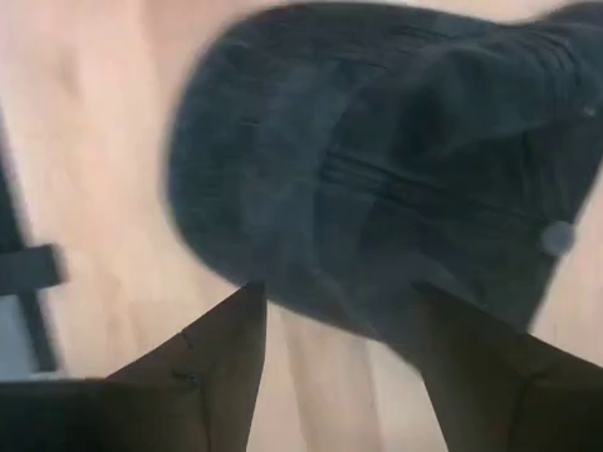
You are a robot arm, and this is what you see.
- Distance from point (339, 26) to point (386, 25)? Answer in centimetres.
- approximately 2.2 cm
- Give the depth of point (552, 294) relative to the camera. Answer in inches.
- approximately 8.1 in
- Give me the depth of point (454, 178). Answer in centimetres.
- approximately 18.8 cm
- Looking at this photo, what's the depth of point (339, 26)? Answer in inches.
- approximately 7.6 in
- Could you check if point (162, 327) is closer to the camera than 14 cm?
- no
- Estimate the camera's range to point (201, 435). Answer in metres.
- approximately 0.055 m
